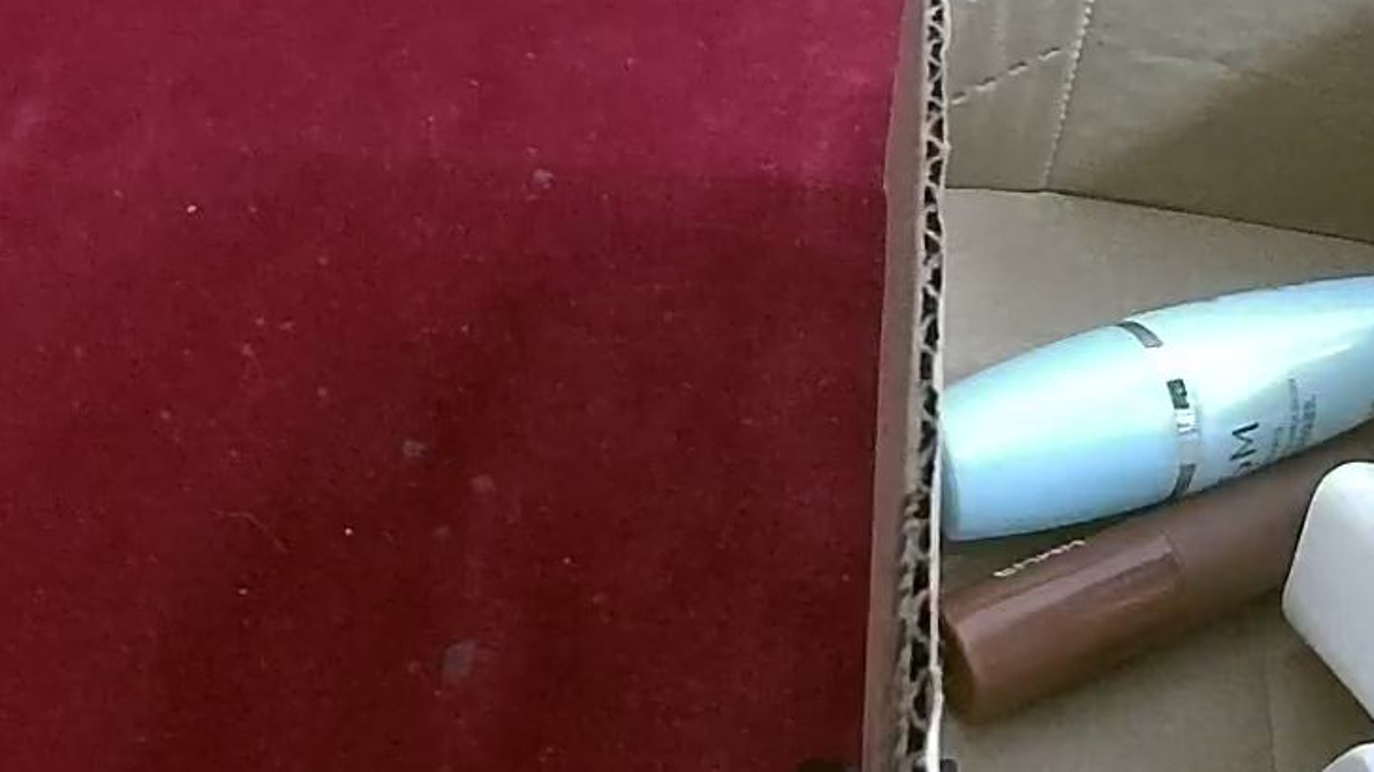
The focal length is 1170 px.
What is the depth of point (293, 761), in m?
0.144
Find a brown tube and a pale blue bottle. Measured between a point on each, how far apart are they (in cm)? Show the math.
Brown tube: pixel (1114, 601), depth ≈ 14.7 cm
Pale blue bottle: pixel (1189, 402), depth ≈ 14.8 cm
Gap across the image ≈ 2.8 cm
Depth gap = 14.8 - 14.7 = 0.1 cm
Straight-line distance = √(gap across the image² + depth gap²) = √(2.8² + 0.1²) = 2.8 cm
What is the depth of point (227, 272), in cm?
19.0
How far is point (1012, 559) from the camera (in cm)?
15.5
